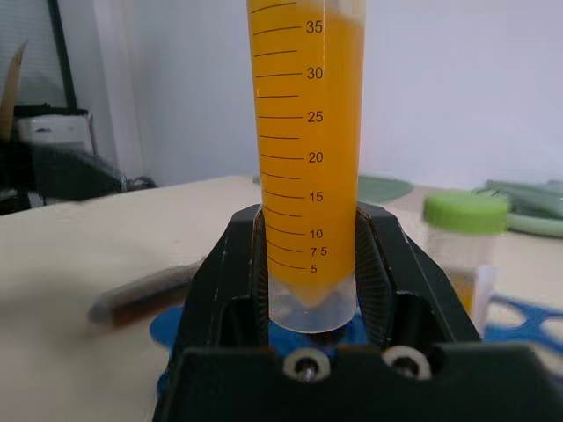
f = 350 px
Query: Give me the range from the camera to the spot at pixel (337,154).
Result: Approx. 8.6 cm.
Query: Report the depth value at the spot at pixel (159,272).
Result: Approx. 33.8 cm.
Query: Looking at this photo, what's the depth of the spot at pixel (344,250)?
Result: Approx. 9.6 cm.
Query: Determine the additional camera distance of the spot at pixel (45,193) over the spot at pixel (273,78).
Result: Approx. 9.0 cm.
